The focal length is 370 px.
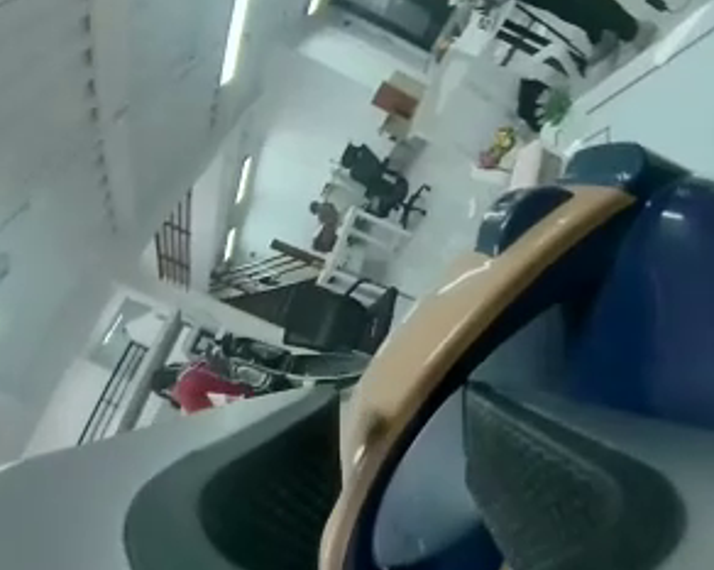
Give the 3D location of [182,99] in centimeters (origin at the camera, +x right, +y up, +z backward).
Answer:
(-184.7, 182.7, -332.8)

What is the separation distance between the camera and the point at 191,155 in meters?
4.149

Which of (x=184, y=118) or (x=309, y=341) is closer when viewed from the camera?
(x=309, y=341)

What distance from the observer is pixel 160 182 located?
12.561 ft

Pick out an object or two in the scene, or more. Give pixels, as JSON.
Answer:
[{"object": "tan handle", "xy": [365, 421]}]

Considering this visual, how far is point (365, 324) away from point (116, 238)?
265.6cm

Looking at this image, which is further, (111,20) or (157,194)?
(157,194)

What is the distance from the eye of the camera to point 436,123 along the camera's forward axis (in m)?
1.386

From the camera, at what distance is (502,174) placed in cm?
124.2

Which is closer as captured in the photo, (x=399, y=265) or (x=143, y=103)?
(x=143, y=103)

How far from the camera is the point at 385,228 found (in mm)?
4209

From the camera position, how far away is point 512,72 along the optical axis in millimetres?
1285

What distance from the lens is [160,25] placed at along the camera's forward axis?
2.310m

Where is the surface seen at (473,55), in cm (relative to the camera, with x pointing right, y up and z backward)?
(47.8, 95.8, -129.7)

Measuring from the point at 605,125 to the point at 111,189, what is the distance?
11.719 feet

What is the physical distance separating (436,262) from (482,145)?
177.9 cm

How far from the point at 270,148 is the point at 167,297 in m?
2.513

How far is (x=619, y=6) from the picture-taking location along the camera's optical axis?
114.9 cm
